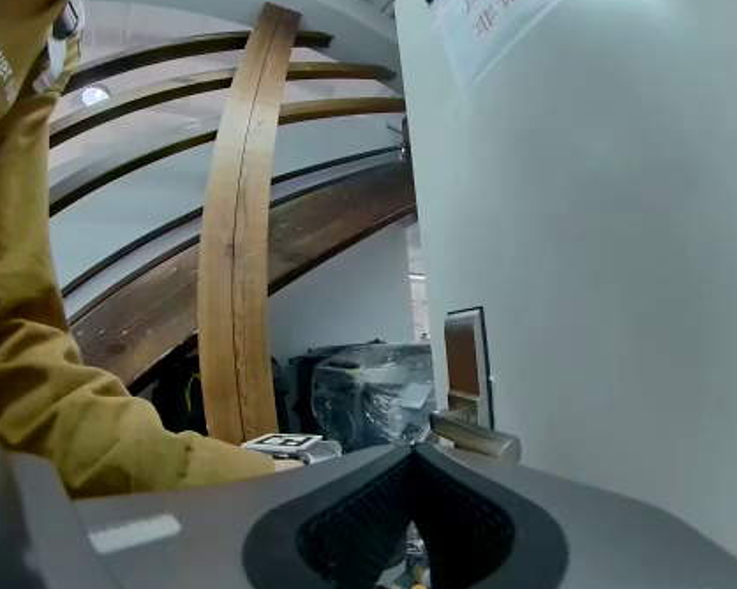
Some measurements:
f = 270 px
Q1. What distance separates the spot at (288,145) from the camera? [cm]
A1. 199.4 cm.

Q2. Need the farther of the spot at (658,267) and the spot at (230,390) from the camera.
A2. The spot at (230,390).

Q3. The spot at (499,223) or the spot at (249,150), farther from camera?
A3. The spot at (249,150) is further away.

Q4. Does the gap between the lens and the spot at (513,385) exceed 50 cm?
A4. no

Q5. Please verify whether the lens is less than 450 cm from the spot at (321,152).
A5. yes

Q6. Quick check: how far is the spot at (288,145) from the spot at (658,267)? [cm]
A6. 236.2 cm

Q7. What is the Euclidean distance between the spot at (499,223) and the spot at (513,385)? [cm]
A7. About 16.7 cm, straight-line.

